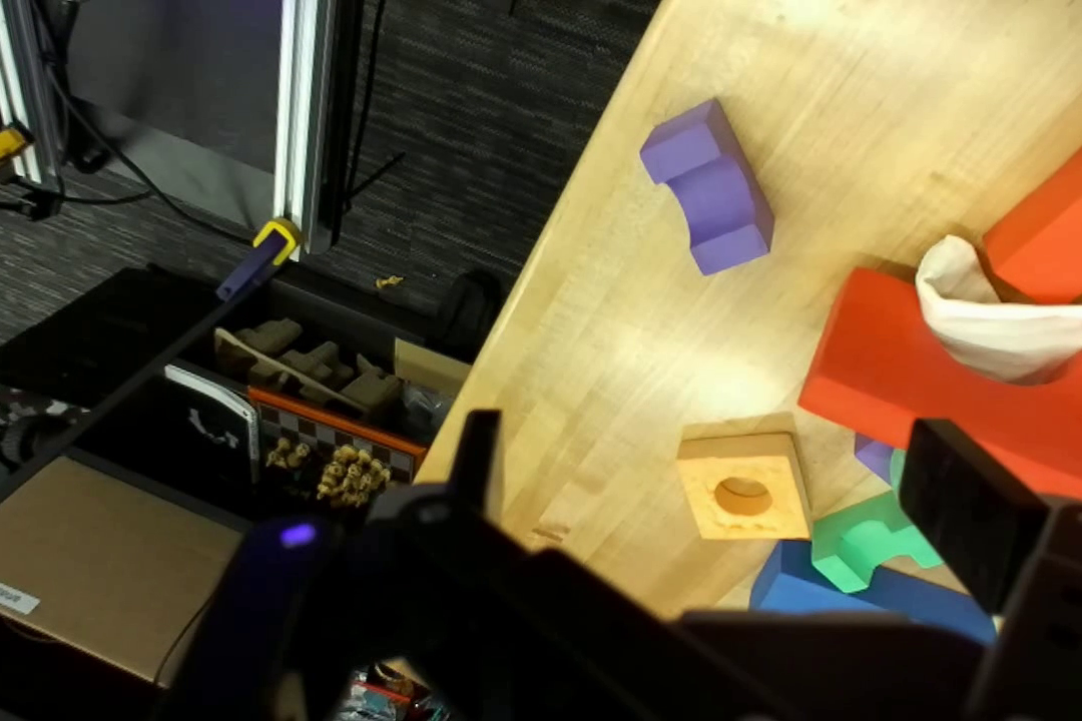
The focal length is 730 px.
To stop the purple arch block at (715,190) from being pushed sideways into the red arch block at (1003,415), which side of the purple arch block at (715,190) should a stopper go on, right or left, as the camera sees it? right
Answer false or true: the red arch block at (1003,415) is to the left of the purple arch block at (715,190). false
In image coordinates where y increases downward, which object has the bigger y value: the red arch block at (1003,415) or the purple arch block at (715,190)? the red arch block
